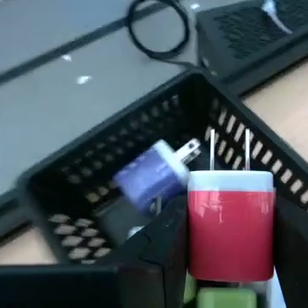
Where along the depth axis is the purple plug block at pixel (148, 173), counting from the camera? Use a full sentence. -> As far as I can tell, the purple plug block at pixel (148, 173) is 14.6 centimeters from the camera.
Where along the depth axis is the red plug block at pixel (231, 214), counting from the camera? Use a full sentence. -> As far as I can tell, the red plug block at pixel (231, 214) is 7.9 centimeters from the camera.
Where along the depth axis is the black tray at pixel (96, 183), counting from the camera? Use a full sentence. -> As far as I can tell, the black tray at pixel (96, 183) is 16.1 centimeters from the camera.
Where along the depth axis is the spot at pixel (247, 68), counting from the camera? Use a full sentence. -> As far as I can tell, the spot at pixel (247, 68) is 18.4 centimeters from the camera.
